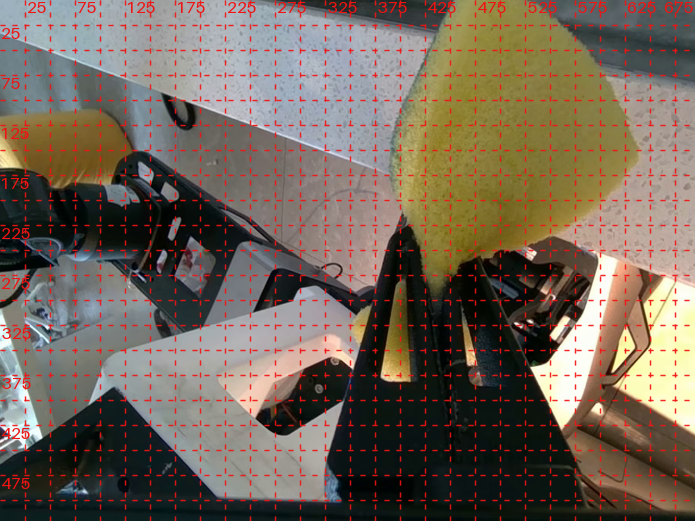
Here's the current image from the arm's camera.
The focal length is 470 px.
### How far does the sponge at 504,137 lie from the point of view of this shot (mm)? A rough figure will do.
Somewhere near 100 mm.

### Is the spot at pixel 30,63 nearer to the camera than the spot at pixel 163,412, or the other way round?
The spot at pixel 163,412, by the look of it.

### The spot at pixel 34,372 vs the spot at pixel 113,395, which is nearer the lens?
The spot at pixel 113,395 is in front.

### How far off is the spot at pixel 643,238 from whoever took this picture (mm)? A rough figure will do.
The spot at pixel 643,238 sits about 258 mm away.

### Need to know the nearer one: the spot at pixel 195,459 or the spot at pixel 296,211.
The spot at pixel 195,459.

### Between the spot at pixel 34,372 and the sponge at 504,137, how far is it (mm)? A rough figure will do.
~1577 mm

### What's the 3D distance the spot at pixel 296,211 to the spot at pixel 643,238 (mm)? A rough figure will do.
It comes to 1500 mm.

